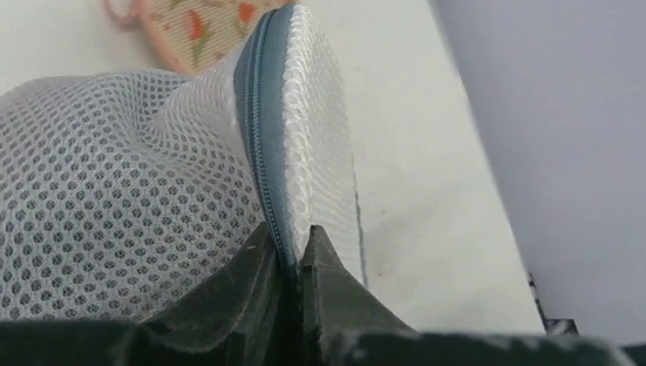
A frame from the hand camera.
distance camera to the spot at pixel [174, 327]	7.3 centimetres
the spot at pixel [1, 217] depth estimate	13.3 centimetres
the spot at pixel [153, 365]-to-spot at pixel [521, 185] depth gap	74.0 centimetres
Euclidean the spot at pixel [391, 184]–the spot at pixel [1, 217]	53.3 centimetres
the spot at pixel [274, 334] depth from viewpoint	9.4 centimetres
